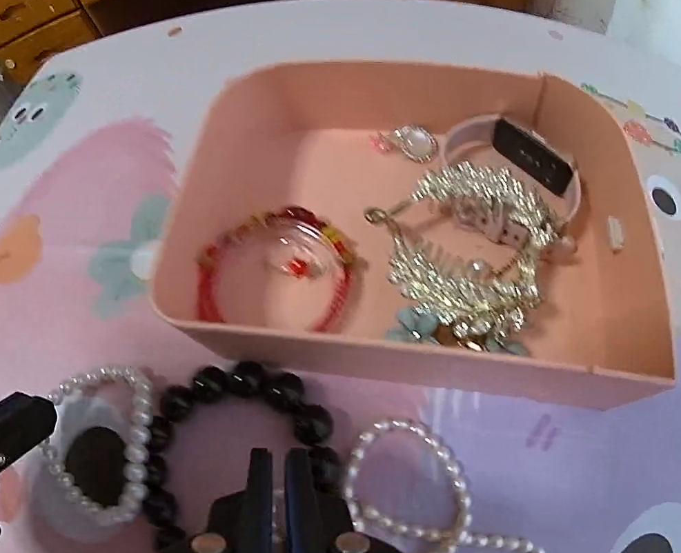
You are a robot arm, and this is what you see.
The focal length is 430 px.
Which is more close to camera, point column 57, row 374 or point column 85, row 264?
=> point column 57, row 374
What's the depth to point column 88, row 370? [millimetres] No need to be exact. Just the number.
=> 168
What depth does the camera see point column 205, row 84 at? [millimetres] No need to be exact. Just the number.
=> 245
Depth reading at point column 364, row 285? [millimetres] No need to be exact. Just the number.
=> 170
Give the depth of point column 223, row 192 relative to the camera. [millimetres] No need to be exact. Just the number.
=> 170
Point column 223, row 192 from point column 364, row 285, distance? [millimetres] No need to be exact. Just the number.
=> 70
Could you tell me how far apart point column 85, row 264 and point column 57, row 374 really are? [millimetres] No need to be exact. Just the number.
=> 61
